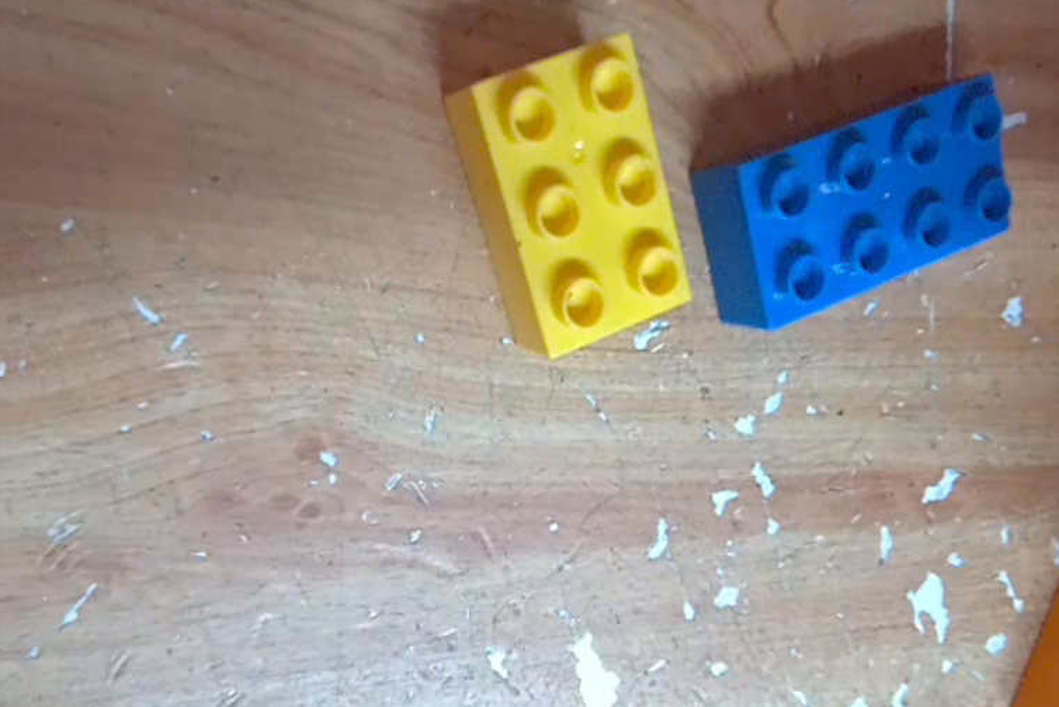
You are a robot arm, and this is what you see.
By my estimate, the yellow brick at 552,128 is 16.6 centimeters from the camera.
The real width of the yellow brick at 552,128 is roughly 3.5 centimeters.
